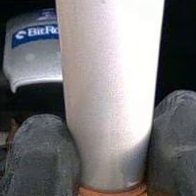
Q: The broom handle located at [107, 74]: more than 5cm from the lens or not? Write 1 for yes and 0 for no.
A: 1
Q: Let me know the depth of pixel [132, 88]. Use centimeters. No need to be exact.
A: 8cm
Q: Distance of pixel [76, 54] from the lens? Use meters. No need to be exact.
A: 0.08m
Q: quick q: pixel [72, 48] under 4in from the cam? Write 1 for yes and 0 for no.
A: 1
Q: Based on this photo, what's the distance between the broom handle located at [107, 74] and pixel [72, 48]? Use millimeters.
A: 9mm
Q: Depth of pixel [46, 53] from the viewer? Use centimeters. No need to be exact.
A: 76cm
